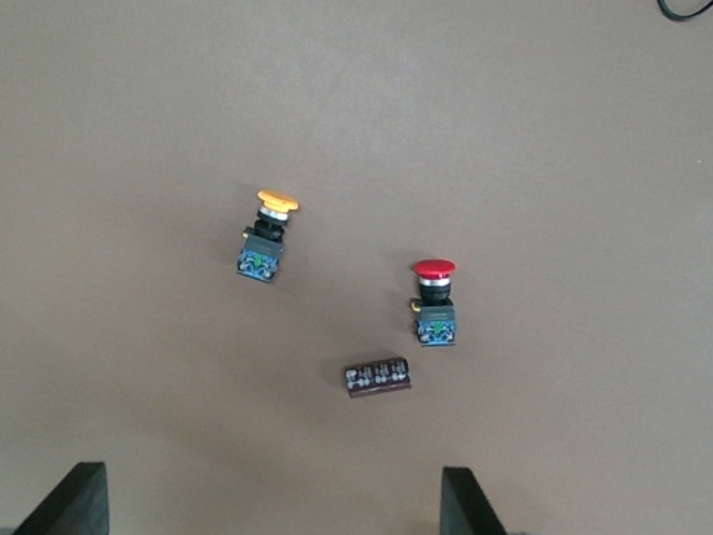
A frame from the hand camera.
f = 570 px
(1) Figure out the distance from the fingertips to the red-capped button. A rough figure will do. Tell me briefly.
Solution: The red-capped button sits 38 cm from the gripper's fingertips.
